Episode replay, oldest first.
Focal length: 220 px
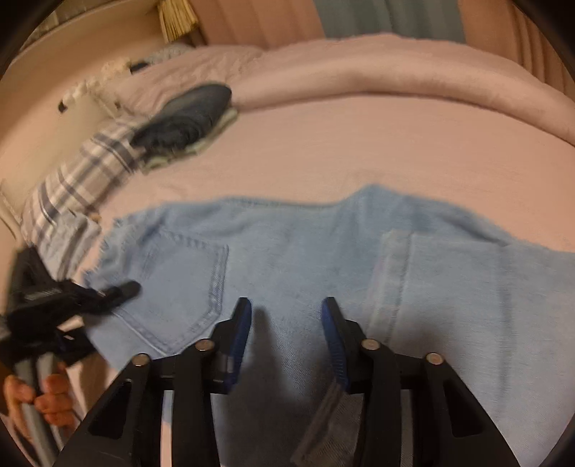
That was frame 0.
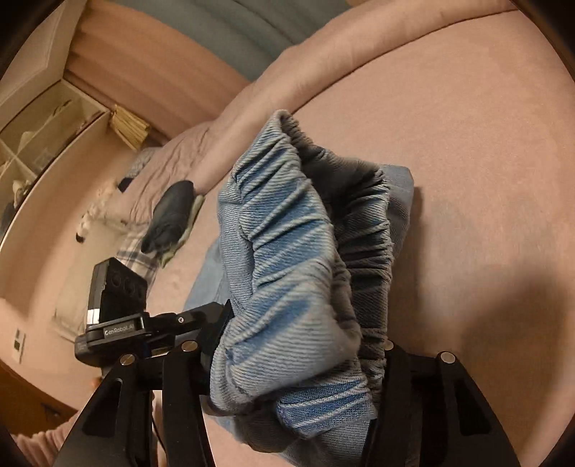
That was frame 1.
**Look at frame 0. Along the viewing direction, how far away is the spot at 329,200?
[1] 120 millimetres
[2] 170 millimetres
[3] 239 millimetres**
[2]

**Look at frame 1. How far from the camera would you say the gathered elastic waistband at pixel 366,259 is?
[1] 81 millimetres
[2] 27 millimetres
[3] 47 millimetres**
[1]

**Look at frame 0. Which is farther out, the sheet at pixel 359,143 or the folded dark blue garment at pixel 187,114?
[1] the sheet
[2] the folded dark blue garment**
[2]

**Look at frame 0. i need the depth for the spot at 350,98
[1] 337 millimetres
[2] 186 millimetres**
[1]

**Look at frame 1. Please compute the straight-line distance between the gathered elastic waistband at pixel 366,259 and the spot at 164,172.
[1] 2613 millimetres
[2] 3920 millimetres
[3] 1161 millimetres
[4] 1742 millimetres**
[3]

